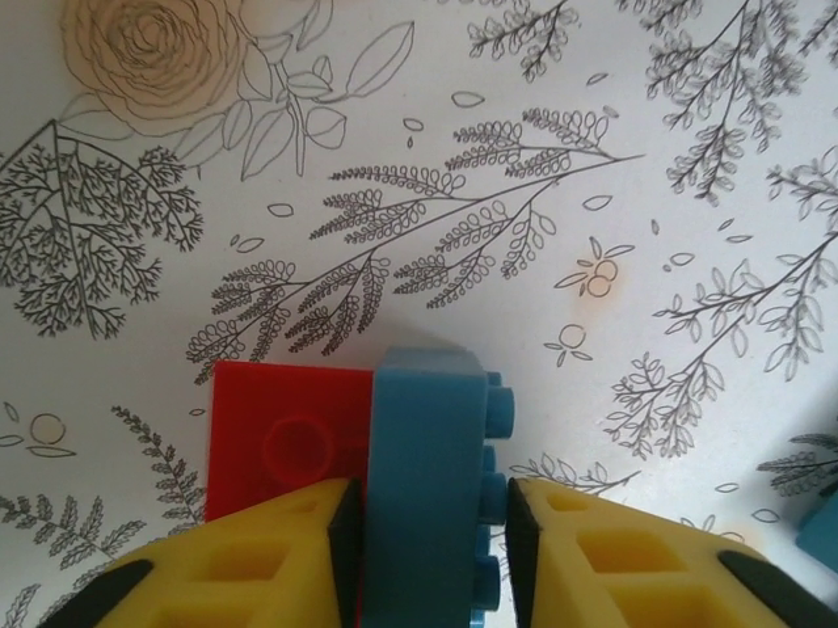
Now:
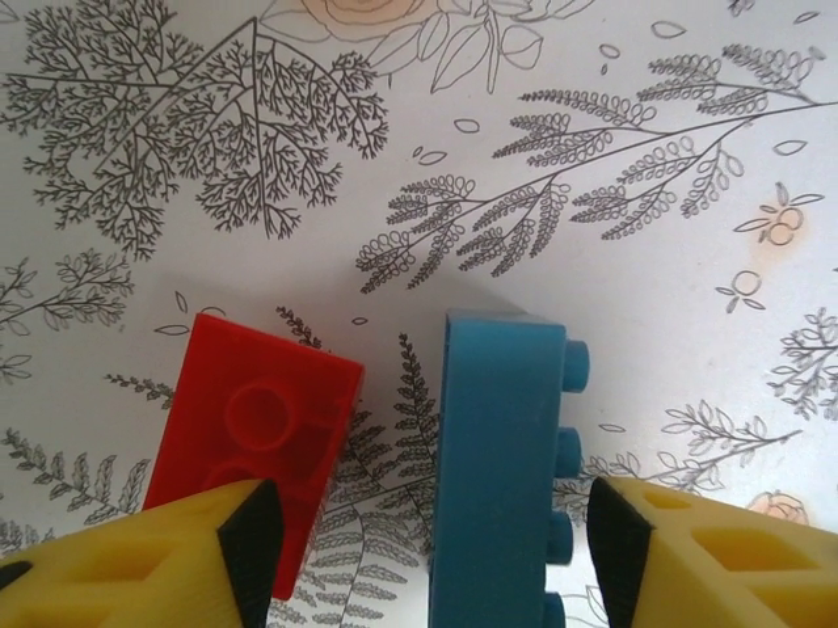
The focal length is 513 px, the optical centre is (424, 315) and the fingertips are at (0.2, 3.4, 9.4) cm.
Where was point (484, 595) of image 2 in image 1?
out of view
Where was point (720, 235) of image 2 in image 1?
[542, 292]
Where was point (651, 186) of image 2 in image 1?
[469, 252]
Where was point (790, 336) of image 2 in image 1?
[619, 382]
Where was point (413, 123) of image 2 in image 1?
[227, 212]
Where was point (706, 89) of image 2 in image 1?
[511, 154]
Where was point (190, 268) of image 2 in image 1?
[16, 377]
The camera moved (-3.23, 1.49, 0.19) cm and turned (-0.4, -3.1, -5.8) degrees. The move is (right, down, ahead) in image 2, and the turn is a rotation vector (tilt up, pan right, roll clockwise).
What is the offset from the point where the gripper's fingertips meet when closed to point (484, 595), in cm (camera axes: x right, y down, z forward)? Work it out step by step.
Match in image 1: out of view, so can't triangulate
Estimated depth ~ 9.3 cm
Right of the camera = (x - centre x) * depth / focal length = (484 - 424) * 9.3 / 513 = 1.1 cm
Down from the camera = (y - centre y) * depth / focal length = (595 - 315) * 9.3 / 513 = 5.1 cm
From the fingertips = (right, down, depth) - fingertips = (1.1, 5.1, 9.3) - (0.2, 3.4, 9.4) = (0.9, 1.7, -0.1) cm
If I closed now, would that point be between the fingertips? maybe
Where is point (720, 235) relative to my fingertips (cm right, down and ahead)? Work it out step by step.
Match in image 1: (542, 292)
Lens distortion: small
Corrected for the turn = (542, 292) rotated by (0.4, 3.1, 5.8) degrees = (574, 302)
Shift in x = 574 - 720 = -146 px
Pixels from centre = 574 - 424 = 150 px
Depth = (focal length * move right - pixels from centre * move ahead) / shift = (513 * (-3.23) - 150 * 0.19) / (-146) = (-1656.99 - 28.5) / (-146) = -1685.49 / (-146) = 11.5 cm
Right of the camera = (x - centre x) * depth / focal length = (720 - 424) * 11.5 / 513 = 6.6 cm
Down from the camera = (y - centre y) * depth / focal length = (235 - 315) * 11.5 / 513 = -1.8 cm
From the fingertips = (right, down, depth) - fingertips = (6.6, -1.8, 11.5) - (0.2, 3.4, 9.4) = (6.4, -5.2, 2.1) cm
If I closed now, would that point be between the fingertips? no
